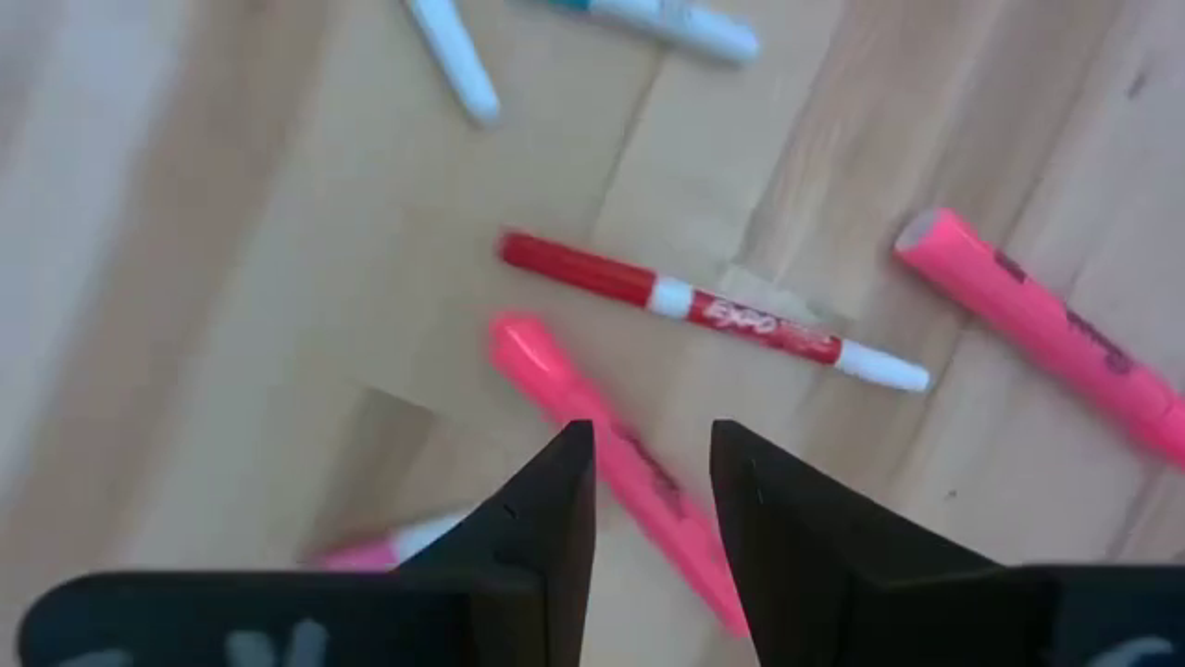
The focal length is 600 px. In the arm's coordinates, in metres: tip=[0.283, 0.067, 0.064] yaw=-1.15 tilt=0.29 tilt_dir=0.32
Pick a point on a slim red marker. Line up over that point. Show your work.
Slim red marker: at (713, 317)
Spot straight below the gripper: (620, 377)
Gap right in the image ~ 0.027 m
Gap up in the image ~ 0.020 m
Image right, in the arm's axes = (cos(yaw), sin(yaw)) = (cos(-1.15), sin(-1.15)) = (0.408, -0.913)
Image up, in the arm's axes = (-sin(yaw), cos(yaw)) = (0.913, 0.408)
Move = gap right * image right + gap up * image up = 0.027 * (0.408, -0.913) + 0.020 * (0.913, 0.408) = (0.029, -0.016) m
Target = tip + move = (0.283, 0.067) + (0.029, -0.016) = (0.312, 0.051) m
Distance to move = sqrt(0.029**2 + (-0.016)**2) = 0.033 m
Lined up already (within 0.02 m)? 0.033 >= 0.02, so no
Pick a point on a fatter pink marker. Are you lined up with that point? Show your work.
Fatter pink marker: at (1047, 334)
Spot straight below the gripper: (620, 377)
Gap right in the image ~ 0.125 m
Gap up in the image ~ 0.015 m
Image right, in the arm's axes = (cos(yaw), sin(yaw)) = (cos(-1.15), sin(-1.15)) = (0.408, -0.913)
Image up, in the arm's axes = (-sin(yaw), cos(yaw)) = (0.913, 0.408)
Move = gap right * image right + gap up * image up = 0.125 * (0.408, -0.913) + 0.015 * (0.913, 0.408) = (0.065, -0.108) m
Target = tip + move = (0.283, 0.067) + (0.065, -0.108) = (0.348, -0.041) m
Distance to move = sqrt(0.065**2 + (-0.108)**2) = 0.126 m
Lined up (within 0.02 m)? 0.126 >= 0.02, so no
